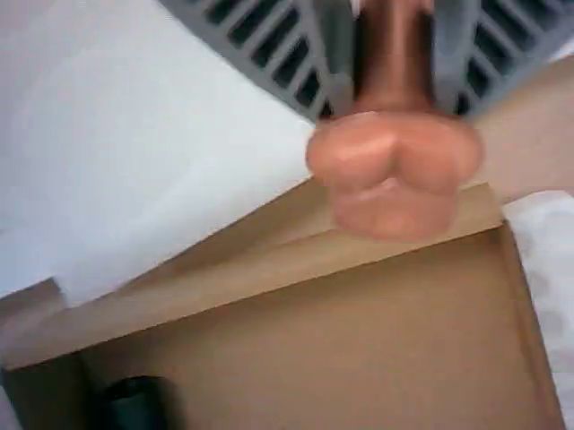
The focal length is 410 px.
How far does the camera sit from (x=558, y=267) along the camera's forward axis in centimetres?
26.3

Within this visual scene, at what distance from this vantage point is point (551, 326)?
25.8cm

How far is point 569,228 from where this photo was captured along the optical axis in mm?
258

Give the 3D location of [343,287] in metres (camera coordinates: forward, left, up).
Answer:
(0.253, -0.041, -0.048)

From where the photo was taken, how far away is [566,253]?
26.2cm

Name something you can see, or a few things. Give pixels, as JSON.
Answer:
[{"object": "copper bolt", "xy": [393, 152]}, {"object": "box floor", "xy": [313, 358]}]

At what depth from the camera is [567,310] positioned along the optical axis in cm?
26.0

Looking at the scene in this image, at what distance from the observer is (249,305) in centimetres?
24.9

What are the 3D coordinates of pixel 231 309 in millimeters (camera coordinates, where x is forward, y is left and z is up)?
(248, 28, -61)

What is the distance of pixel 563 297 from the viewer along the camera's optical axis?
26.1cm

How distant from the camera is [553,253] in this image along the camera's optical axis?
0.860ft

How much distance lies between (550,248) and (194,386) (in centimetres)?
23.8
